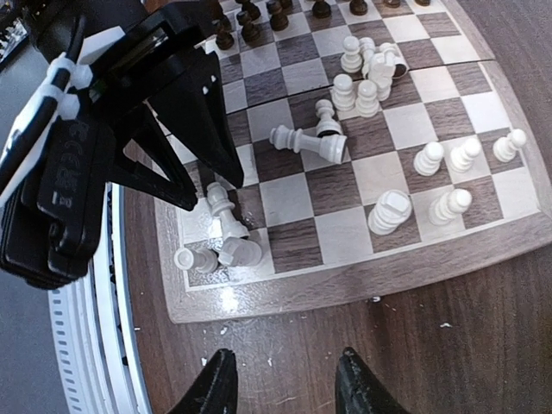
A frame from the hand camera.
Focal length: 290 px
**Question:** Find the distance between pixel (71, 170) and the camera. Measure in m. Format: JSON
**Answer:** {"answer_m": 0.064}

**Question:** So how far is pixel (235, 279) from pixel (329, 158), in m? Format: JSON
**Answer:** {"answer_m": 0.096}

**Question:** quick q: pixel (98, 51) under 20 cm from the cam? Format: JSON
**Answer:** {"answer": true}

